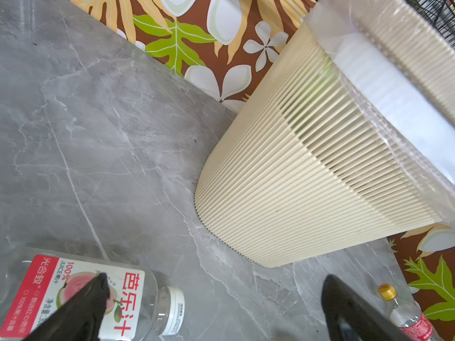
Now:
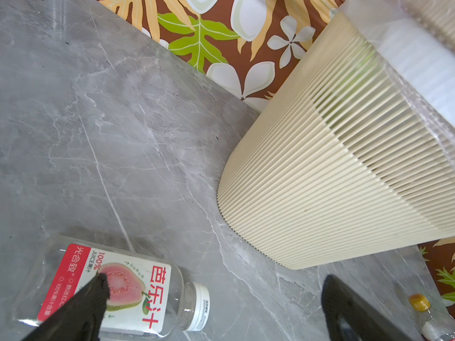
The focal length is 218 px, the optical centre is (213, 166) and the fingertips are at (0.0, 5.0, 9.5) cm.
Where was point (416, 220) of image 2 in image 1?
[375, 217]
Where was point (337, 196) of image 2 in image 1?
[305, 197]
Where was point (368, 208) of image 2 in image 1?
[333, 207]
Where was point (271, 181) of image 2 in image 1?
[245, 184]
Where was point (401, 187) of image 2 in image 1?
[360, 187]
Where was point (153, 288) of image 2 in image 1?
[125, 295]
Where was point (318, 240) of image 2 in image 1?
[291, 238]
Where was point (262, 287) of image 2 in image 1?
[239, 286]
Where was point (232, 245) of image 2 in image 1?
[209, 247]
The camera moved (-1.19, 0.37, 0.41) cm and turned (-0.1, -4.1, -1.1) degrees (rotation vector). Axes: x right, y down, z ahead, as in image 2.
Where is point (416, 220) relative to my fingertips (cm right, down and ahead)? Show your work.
In image 1: (375, 217)
Lens distortion: small
Corrected for the turn = (375, 217) rotated by (0.1, 4.1, 1.1) degrees = (399, 223)
Disparity in x = 399 - 416 = -17 px
Pixels from centre = 399 - 213 = 186 px
Depth = (focal length * move right - pixels from centre * move ahead) / disparity = (218 * (-1.19) - 186 * 0.41) / (-17) = (-259.42 - 76.26) / (-17) = -335.68 / (-17) = 19.7 cm
Right of the camera ≈ 18.4 cm
Down from the camera ≈ 4.6 cm
Offset = (right, down, depth) - fingertips = (18.4, 4.6, 19.7) - (0.0, 5.0, 9.5) = (18.4, -0.4, 10.2) cm
Between the fingers? no
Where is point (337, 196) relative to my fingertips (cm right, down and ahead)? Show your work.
In image 1: (305, 197)
Lens distortion: small
Corrected for the turn = (305, 197) rotated by (0.1, 4.1, 1.1) degrees = (323, 200)
Disparity in x = 323 - 337 = -14 px
Pixels from centre = 323 - 213 = 110 px
Depth = (focal length * move right - pixels from centre * move ahead) / disparity = (218 * (-1.19) - 110 * 0.41) / (-14) = (-259.42 - 45.1) / (-14) = -304.52 / (-14) = 21.8 cm
Right of the camera = (x - centre x) * depth / focal length = (337 - 213) * 21.8 / 218 = 12.4 cm
Down from the camera = (y - centre y) * depth / focal length = (196 - 166) * 21.8 / 218 = 3.0 cm
Offset = (right, down, depth) - fingertips = (12.4, 3.0, 21.8) - (0.0, 5.0, 9.5) = (12.4, -2.0, 12.3) cm
Between the fingers? no
